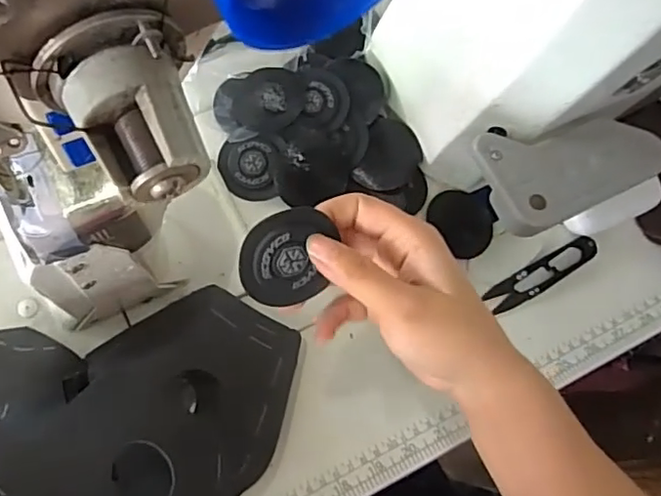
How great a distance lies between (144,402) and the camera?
1.083 ft

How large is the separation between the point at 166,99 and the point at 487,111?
29.9cm

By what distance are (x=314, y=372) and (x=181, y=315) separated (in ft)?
0.341

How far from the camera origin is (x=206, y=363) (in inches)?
14.04

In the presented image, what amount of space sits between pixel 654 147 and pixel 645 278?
0.127 meters

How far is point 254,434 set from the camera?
0.360 metres

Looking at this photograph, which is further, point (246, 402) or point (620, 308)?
point (620, 308)

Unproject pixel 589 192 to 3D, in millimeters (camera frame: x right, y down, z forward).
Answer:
(155, -33, 365)

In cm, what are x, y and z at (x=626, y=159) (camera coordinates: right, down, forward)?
(18.1, -5.4, 37.4)

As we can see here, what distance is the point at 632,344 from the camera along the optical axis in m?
0.437

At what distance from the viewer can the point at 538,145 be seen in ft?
1.226

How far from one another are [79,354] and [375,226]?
0.195 meters

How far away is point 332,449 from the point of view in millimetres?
388

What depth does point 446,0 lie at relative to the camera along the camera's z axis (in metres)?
0.348

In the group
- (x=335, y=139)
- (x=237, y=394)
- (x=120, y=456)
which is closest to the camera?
(x=120, y=456)

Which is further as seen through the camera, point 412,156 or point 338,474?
point 412,156

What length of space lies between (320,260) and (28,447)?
0.166 metres

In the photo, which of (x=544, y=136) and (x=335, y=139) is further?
(x=335, y=139)

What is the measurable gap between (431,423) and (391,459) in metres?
0.037

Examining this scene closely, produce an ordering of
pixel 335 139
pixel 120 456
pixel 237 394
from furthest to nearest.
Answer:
pixel 335 139 → pixel 237 394 → pixel 120 456

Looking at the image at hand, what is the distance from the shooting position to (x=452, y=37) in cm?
36.0

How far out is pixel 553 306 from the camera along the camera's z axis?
17.32 inches

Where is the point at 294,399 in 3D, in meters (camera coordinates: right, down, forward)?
(-0.025, 0.103, 0.398)
